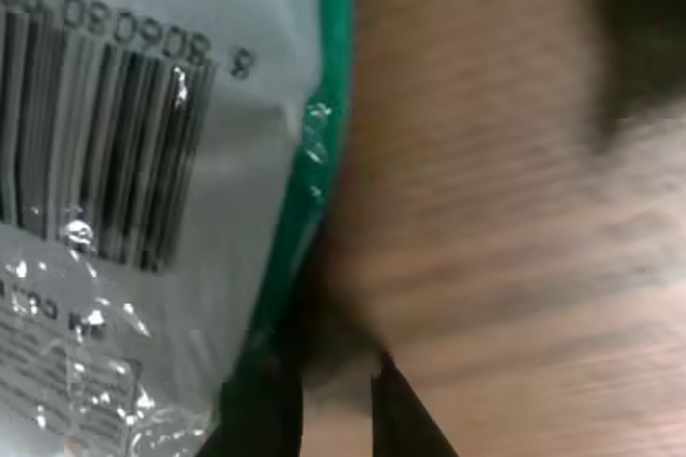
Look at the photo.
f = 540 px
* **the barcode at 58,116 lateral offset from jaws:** left by 1.3 inches
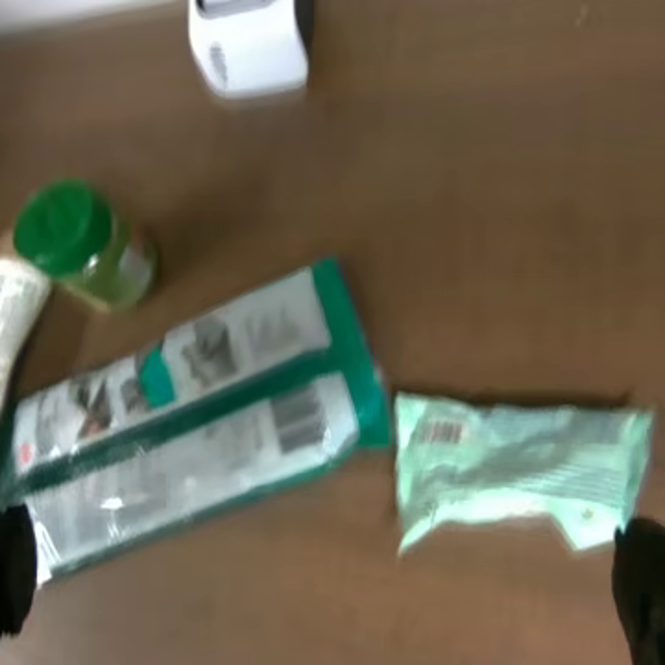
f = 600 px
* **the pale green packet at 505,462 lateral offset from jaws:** right by 3.7 inches
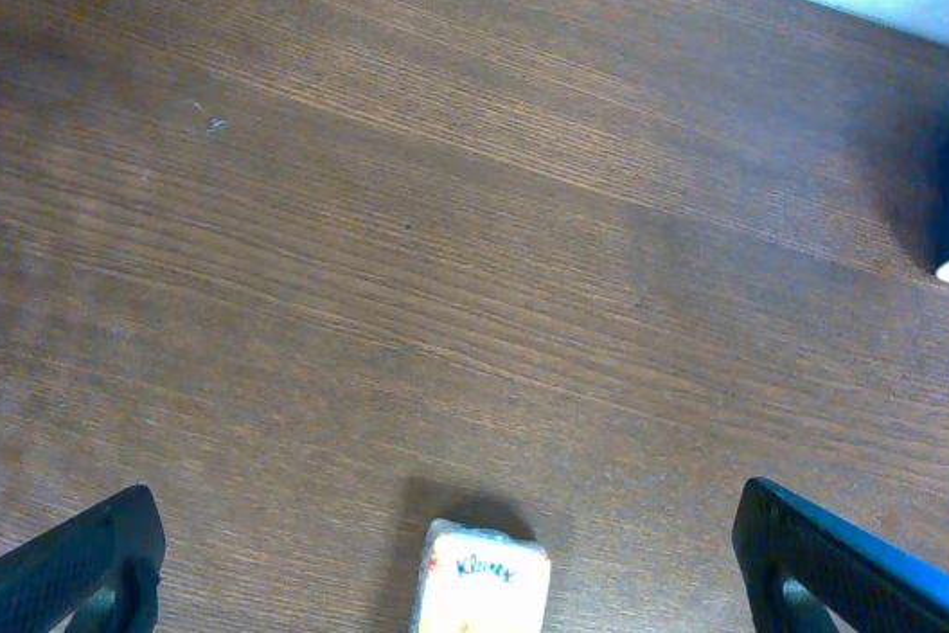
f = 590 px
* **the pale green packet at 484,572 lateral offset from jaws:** right by 0.5 inches
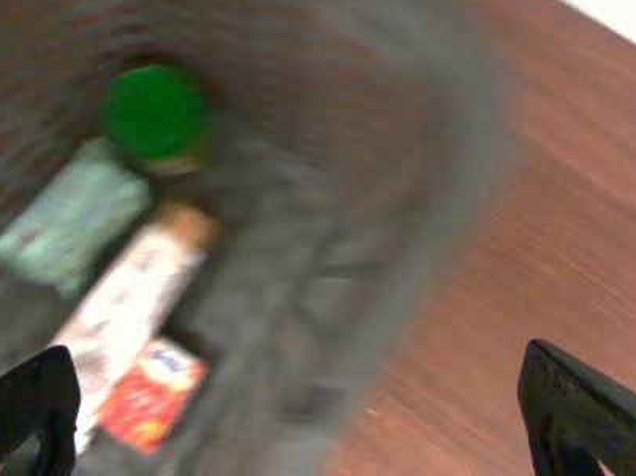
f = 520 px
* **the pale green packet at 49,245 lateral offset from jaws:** left by 7.9 inches
